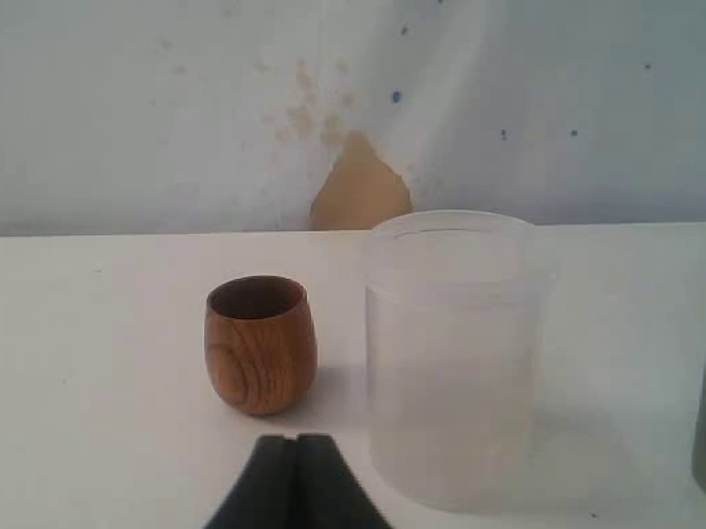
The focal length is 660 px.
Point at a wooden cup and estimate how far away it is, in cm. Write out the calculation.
Pixel: (261, 347)
Edge pixels: (261, 276), (261, 416)
Span in the image = 416 - 276 = 140 px
Actual span ~ 9.2 cm
Depth = focal length * actual span / span in the image = 660 * 9.2 / 140 = 43.4 cm
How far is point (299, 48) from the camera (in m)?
0.627
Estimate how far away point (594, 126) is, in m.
0.650
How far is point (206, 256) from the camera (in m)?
0.678
